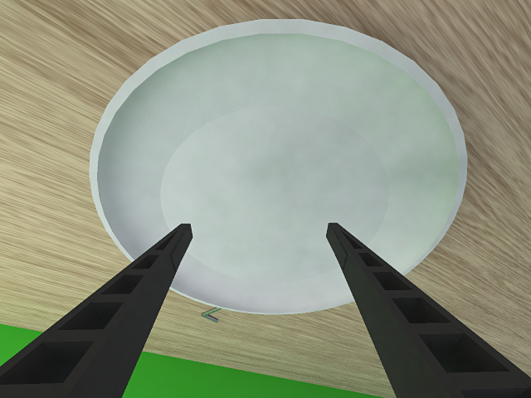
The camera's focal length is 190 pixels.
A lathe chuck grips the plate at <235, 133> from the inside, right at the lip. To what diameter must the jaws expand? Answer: 0.264 m
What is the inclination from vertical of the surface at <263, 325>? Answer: 90°
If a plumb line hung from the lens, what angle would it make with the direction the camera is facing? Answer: 36°
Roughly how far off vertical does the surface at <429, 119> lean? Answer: 45°
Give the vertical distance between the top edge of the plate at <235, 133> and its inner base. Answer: 0.021 m
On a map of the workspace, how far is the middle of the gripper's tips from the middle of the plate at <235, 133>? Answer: 0.038 m
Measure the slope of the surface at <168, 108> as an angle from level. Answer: 26°
